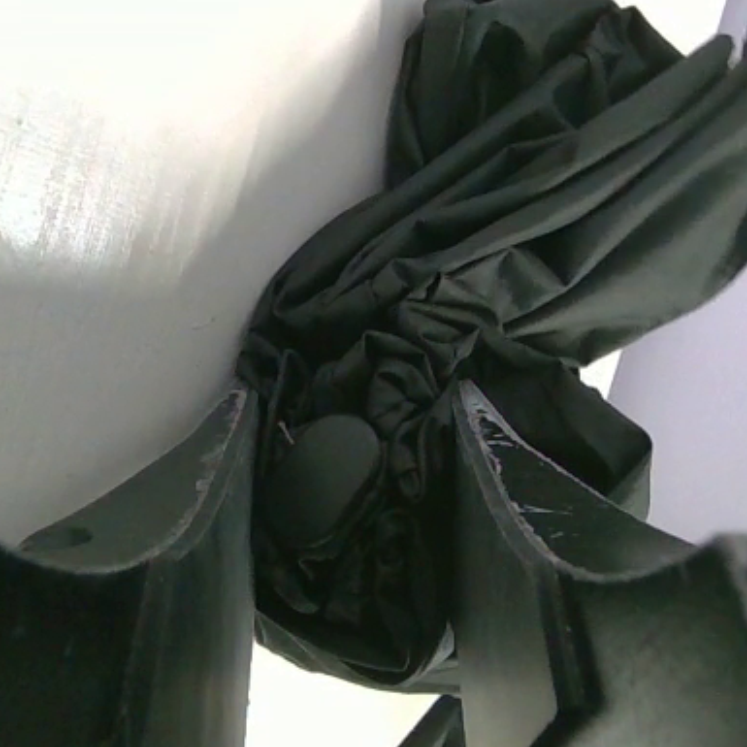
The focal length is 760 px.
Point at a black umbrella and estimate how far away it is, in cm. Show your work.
Position in the image: (588, 177)
Edge pixels: (390, 128), (692, 308)
Size in the image = sqrt((692 - 390)**2 + (308 - 128)**2) = 352 px
Actual size ~ 8.3 cm
Distance from the camera = focal length * actual size / size in the image = 760 * 8.3 / 352 = 17.9 cm
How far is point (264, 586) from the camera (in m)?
0.130
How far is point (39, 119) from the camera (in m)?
0.093
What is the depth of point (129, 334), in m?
0.119
